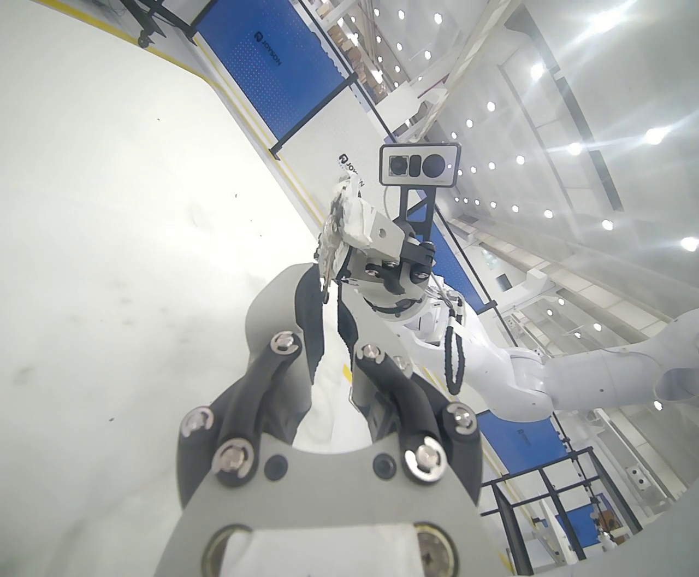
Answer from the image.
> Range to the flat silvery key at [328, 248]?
~13.7 cm
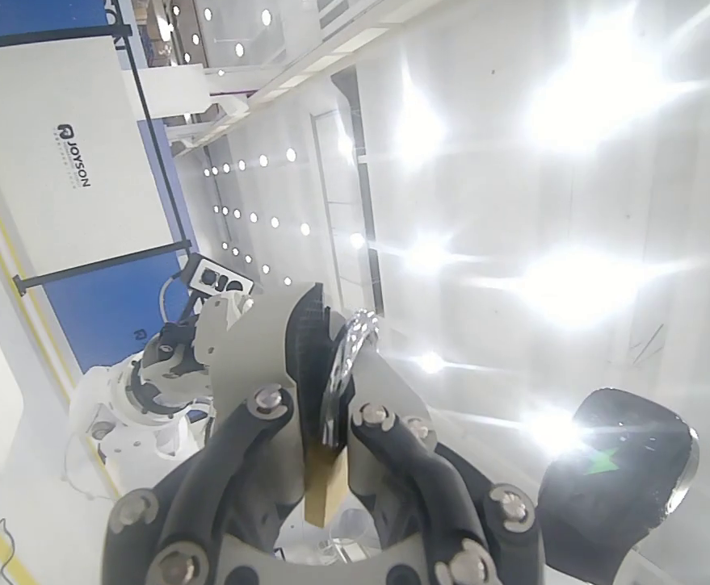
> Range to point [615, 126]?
~363.7 cm
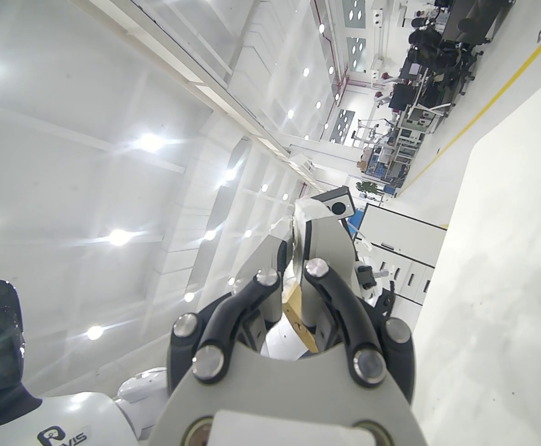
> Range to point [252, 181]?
~476.9 cm
